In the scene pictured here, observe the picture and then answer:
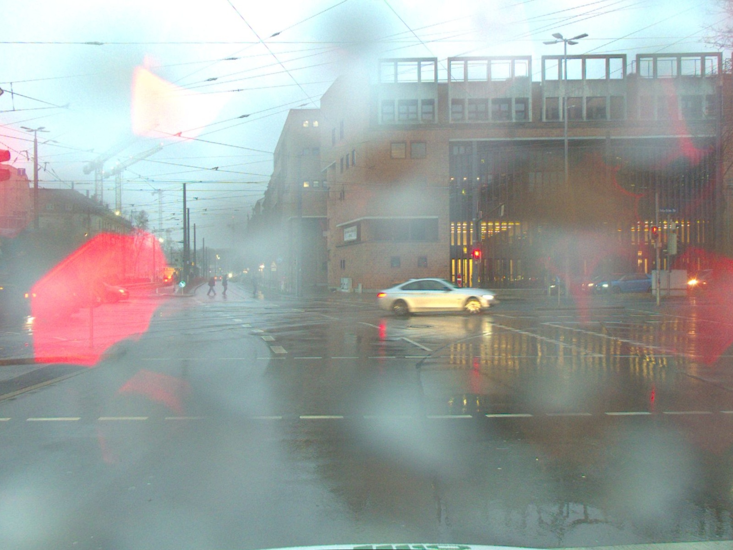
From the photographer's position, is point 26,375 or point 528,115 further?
point 528,115

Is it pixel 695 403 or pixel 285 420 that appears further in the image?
pixel 695 403

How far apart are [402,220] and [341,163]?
11.1 meters

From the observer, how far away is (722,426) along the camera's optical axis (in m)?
7.51

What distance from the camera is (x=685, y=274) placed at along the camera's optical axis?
43.5 m

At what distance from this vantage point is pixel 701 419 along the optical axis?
792 cm

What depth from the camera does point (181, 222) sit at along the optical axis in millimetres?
56950

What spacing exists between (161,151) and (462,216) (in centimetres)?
5649

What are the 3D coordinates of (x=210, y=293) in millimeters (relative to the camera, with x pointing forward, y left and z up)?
(66179, 13977, -1563)

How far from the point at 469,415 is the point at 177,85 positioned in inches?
255

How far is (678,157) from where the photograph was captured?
45.7 m

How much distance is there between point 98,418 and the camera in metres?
7.70

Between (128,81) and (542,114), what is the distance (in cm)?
5968

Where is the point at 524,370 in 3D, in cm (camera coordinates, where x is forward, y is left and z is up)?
(4246, -909, -519)

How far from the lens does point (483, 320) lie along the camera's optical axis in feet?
90.7

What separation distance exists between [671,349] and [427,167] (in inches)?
2038

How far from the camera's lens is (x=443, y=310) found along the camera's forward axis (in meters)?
27.9

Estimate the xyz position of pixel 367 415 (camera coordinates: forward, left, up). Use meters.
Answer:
(8.01, -0.01, -1.45)

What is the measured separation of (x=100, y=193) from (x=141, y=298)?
154 feet

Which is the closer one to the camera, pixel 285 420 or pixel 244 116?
pixel 285 420

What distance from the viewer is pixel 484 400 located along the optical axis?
9011 mm

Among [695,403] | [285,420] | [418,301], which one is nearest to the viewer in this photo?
[285,420]

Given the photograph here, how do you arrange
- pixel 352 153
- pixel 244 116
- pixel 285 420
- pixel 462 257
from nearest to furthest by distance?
pixel 285 420 → pixel 244 116 → pixel 462 257 → pixel 352 153
